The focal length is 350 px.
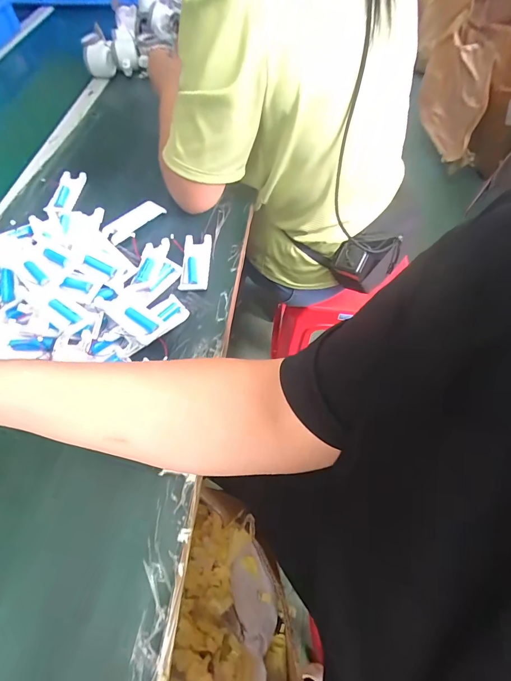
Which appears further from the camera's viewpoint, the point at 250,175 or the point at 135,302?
the point at 250,175

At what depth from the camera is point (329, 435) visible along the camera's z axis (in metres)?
0.31

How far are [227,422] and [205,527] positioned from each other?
1.715 feet

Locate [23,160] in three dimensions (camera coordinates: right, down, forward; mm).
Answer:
(-761, -590, 1137)

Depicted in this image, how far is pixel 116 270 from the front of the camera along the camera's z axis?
0.47 m

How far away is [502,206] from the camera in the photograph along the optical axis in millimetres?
215

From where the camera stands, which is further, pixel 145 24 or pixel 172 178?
pixel 145 24

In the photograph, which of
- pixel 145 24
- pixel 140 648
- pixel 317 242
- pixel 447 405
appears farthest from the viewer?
pixel 145 24

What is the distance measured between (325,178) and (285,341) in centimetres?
53.3

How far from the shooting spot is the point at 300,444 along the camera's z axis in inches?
13.35

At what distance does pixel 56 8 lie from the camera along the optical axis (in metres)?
1.13

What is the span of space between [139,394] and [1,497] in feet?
0.66

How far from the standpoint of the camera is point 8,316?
1.490 feet

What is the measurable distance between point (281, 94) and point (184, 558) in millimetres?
522

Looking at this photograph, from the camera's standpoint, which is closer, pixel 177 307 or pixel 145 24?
pixel 177 307

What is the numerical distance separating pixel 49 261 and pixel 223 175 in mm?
262

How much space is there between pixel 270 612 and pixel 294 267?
2.258ft

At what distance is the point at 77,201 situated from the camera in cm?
60.2

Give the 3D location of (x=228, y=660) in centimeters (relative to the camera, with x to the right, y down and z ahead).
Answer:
(-4.8, 56.9, 61.7)

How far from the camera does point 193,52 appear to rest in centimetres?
41.6

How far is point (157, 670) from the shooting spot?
11.71 inches

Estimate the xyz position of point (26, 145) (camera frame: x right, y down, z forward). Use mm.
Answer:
(-752, -641, 1140)

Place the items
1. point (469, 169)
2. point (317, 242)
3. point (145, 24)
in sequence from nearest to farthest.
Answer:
point (317, 242), point (145, 24), point (469, 169)
